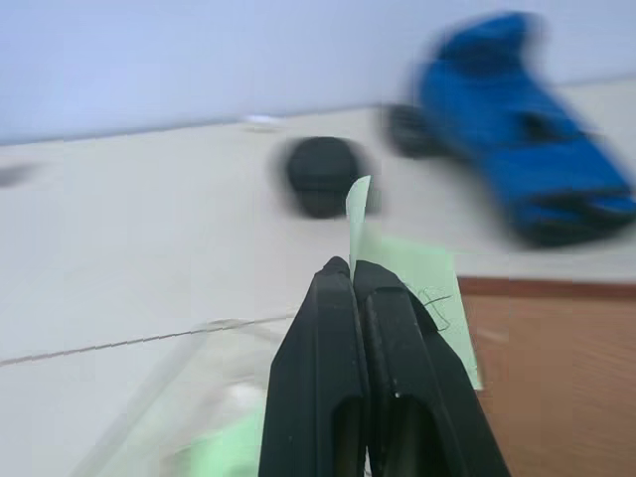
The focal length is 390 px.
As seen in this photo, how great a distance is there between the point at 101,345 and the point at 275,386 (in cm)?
26.6

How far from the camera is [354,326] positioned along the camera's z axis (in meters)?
0.067

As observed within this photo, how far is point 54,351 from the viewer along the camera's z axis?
276 mm

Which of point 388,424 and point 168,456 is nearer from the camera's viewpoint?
point 388,424

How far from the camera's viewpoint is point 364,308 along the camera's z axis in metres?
0.073

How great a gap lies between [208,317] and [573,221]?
29.9cm

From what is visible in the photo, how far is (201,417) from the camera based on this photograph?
0.229m

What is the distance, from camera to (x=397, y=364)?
0.200 feet

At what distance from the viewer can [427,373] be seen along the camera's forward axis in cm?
6.1

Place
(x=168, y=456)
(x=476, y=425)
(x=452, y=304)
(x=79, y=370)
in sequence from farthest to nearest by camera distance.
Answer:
(x=79, y=370) → (x=168, y=456) → (x=452, y=304) → (x=476, y=425)

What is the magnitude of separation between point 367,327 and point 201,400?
0.205m

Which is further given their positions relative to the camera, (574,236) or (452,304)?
(574,236)

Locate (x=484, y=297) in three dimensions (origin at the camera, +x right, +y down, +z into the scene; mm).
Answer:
(120, 41, 279)

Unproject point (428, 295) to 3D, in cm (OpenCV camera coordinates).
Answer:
(3.7, 1.8, 13.0)

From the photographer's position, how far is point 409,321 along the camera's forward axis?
6.9 cm

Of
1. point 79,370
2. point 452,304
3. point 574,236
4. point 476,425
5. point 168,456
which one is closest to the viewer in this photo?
point 476,425

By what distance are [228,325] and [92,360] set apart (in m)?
0.094

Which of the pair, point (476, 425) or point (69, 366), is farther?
point (69, 366)

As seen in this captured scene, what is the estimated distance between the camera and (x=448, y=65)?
0.419 m

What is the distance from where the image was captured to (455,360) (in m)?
0.065

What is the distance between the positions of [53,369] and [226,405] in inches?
5.08

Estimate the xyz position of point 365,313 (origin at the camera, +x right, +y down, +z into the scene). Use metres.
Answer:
(0.009, 0.013, 0.072)
